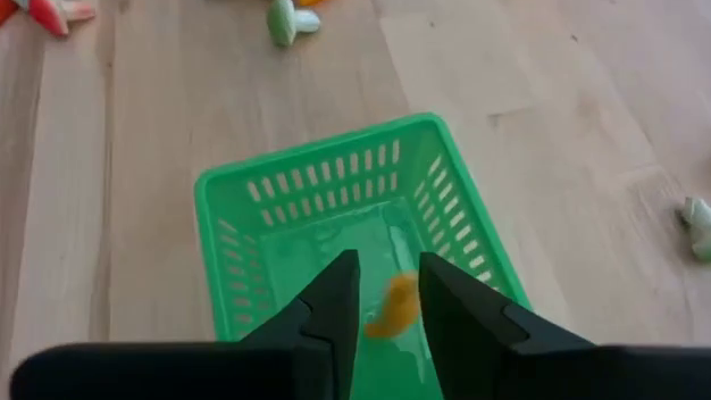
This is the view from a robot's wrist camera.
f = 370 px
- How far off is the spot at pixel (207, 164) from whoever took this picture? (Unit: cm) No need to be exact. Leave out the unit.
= 22
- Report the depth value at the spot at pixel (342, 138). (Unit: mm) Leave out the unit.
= 163
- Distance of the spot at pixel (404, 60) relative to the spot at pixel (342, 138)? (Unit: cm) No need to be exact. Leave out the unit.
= 12
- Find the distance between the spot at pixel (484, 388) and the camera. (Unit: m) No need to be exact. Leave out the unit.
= 0.06
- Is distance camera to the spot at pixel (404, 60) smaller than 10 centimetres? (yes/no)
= No
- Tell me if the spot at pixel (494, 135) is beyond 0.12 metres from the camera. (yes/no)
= Yes
